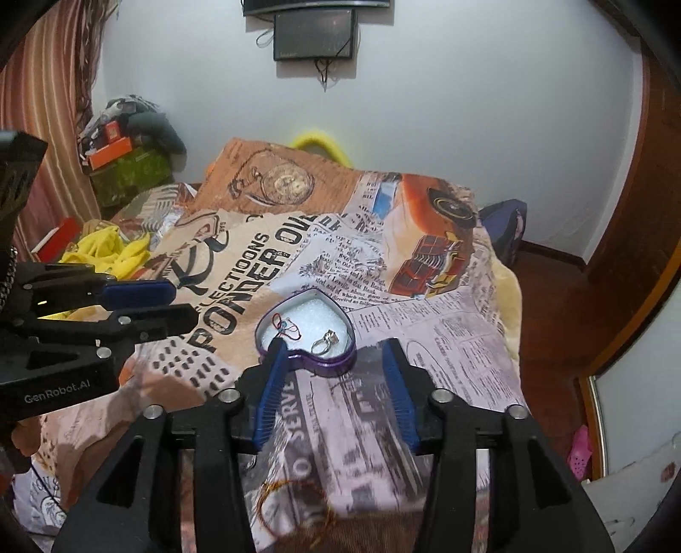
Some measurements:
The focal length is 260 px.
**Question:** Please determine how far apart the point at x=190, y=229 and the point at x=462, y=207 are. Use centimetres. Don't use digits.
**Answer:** sixty-eight centimetres

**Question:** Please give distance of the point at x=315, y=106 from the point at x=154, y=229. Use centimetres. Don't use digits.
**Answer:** ninety-eight centimetres

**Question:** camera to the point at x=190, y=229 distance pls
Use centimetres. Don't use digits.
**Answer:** fifty-four centimetres

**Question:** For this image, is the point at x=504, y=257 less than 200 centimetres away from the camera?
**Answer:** yes

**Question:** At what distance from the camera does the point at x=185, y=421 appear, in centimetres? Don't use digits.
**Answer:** six centimetres

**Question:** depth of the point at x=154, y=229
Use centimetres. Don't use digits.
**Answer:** eighty-one centimetres

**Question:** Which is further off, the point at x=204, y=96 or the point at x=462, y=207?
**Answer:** the point at x=204, y=96

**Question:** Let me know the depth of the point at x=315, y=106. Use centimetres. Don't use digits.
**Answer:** one hundred fifteen centimetres

